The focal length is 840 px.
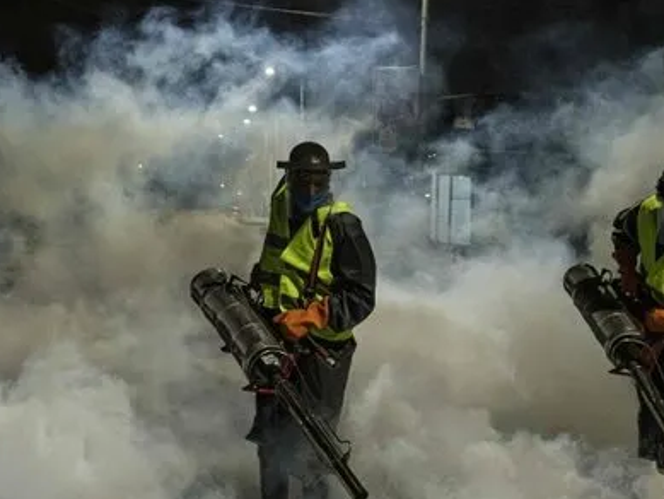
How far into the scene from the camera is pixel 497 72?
2082cm

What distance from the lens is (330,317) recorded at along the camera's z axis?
3.73 metres

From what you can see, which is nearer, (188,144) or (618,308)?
(618,308)

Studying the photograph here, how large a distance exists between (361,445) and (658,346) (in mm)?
2030

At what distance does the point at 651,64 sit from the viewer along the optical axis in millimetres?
12486

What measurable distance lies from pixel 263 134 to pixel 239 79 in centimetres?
473

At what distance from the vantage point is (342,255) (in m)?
3.82

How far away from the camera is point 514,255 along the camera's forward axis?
10820 millimetres

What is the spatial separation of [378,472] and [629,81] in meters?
9.37

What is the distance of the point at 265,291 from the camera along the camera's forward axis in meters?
4.10

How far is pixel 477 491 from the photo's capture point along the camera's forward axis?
445cm

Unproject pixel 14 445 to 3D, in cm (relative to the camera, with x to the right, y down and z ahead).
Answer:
(-164, 101, 426)

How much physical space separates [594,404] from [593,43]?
1174 cm

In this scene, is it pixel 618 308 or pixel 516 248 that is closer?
pixel 618 308

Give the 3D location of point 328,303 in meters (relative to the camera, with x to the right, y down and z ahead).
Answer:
(-0.02, 0.24, 3.76)

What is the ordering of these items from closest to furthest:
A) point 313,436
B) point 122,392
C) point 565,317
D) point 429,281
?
point 313,436
point 122,392
point 565,317
point 429,281

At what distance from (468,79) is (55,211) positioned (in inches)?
507

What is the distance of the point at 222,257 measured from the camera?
1238 centimetres

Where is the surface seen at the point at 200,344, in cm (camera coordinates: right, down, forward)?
(-122, 88, 773)

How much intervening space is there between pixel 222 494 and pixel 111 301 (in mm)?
5050

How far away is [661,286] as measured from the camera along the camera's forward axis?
4.01 meters

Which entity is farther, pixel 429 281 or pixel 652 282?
pixel 429 281

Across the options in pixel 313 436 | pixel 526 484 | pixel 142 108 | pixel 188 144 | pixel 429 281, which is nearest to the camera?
pixel 313 436
